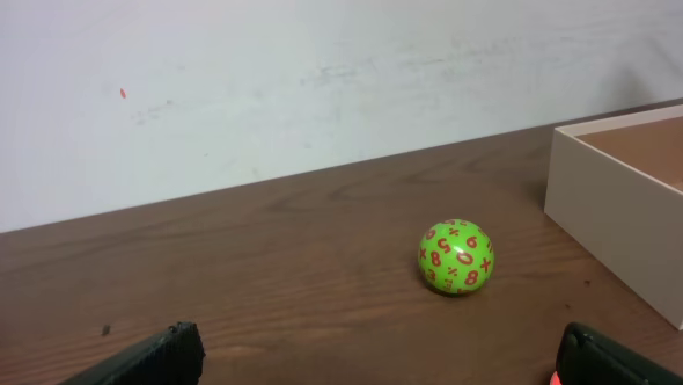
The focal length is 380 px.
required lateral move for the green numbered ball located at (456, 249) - Right
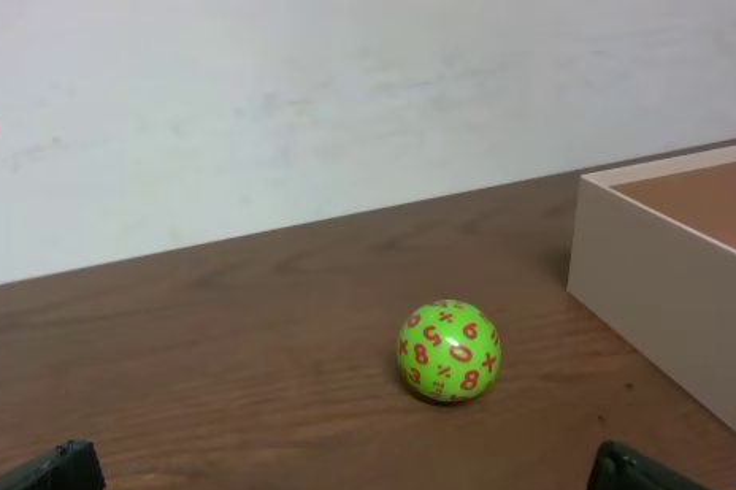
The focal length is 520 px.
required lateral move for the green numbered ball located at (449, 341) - Right
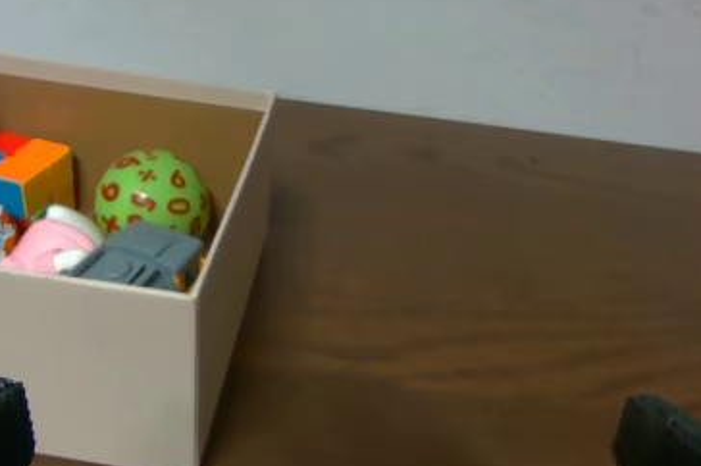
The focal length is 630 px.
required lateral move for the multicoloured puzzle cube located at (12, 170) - Left
